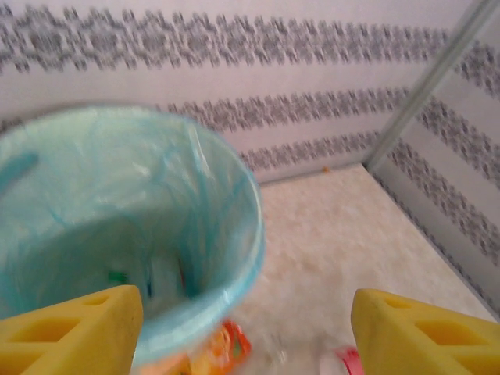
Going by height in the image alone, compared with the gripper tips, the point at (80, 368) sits lower.
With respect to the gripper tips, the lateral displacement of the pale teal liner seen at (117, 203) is 19cm left.
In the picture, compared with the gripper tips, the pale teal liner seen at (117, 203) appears higher.
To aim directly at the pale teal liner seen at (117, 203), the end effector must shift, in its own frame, down.
